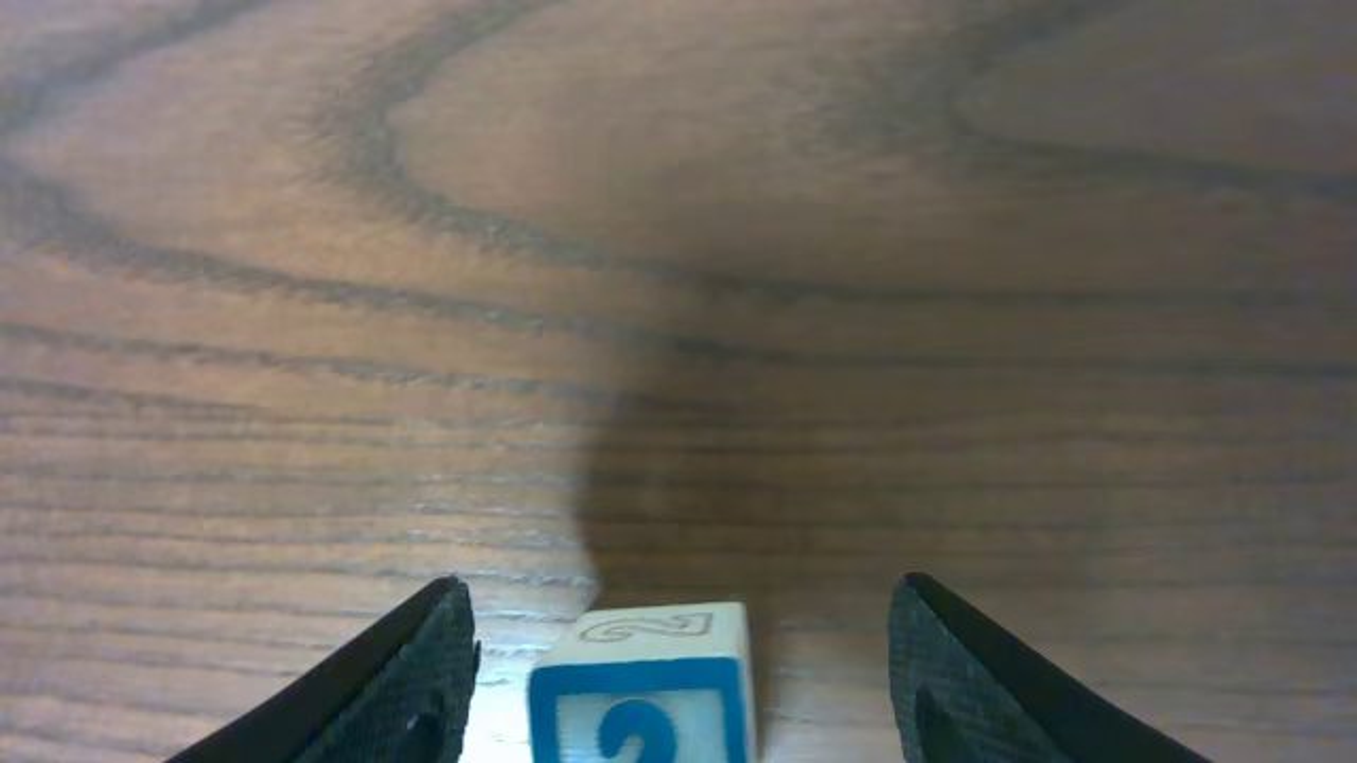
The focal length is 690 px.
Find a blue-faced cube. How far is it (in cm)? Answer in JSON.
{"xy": [639, 687], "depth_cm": 8.9}
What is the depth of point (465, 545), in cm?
12.7
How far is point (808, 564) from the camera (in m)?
0.119
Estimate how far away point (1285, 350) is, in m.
0.113
